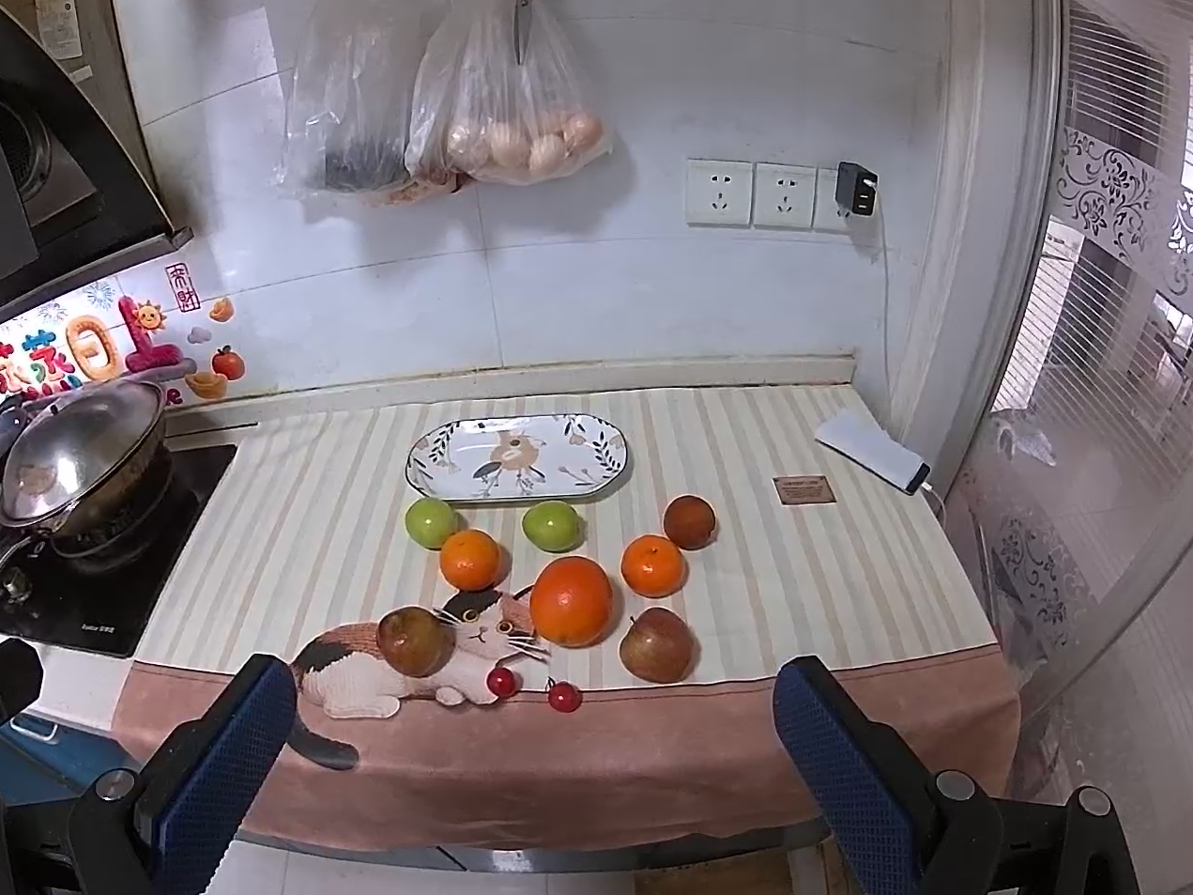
* **closest to lens, the white power bank or the brown fruit @ (659,646):** The brown fruit.
* **Distance (the brown fruit @ (659,646), the white power bank @ (847,430)):** 47 cm.
* **the oval patterned plate range from camera:** 74 cm.
